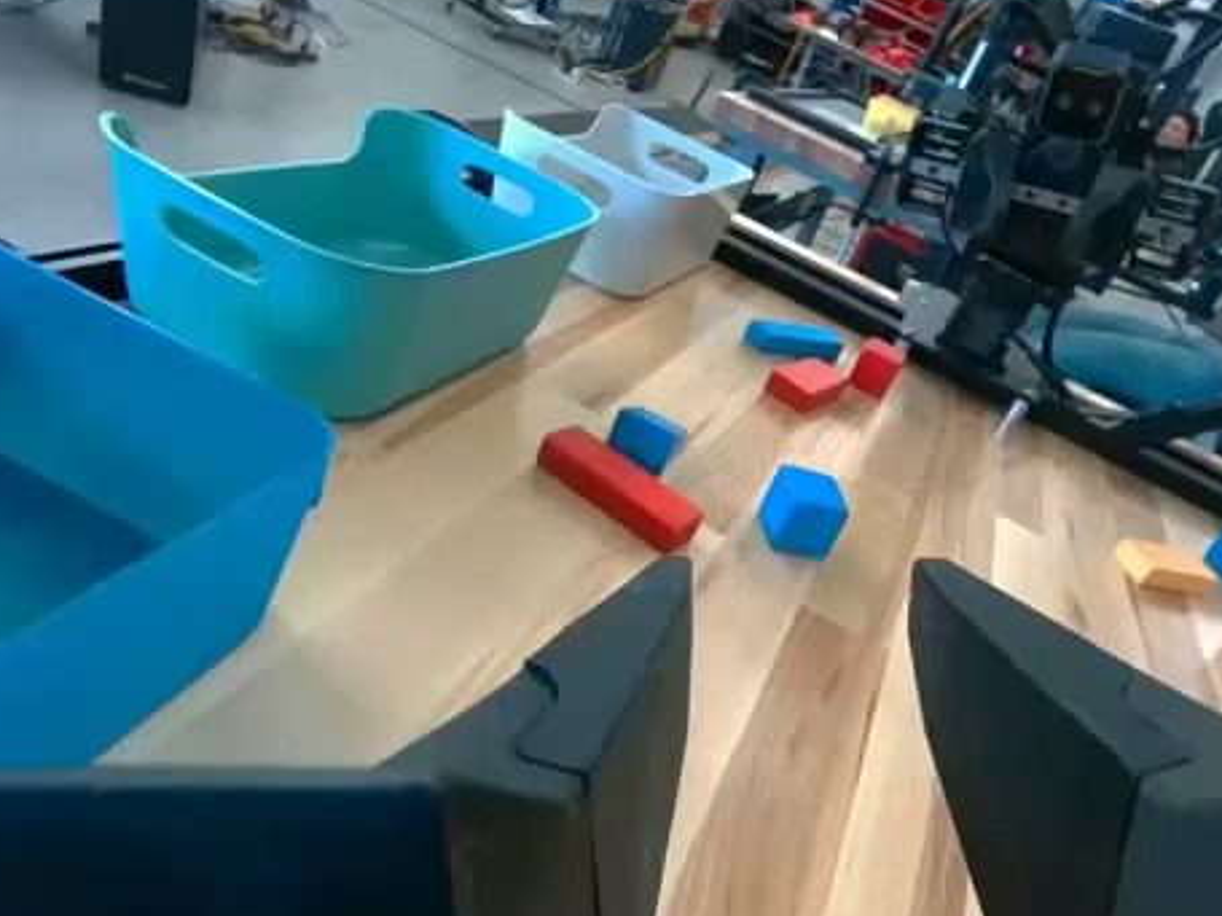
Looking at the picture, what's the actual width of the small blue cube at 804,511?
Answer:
About 0.039 m
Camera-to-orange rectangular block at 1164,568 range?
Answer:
About 0.534 m
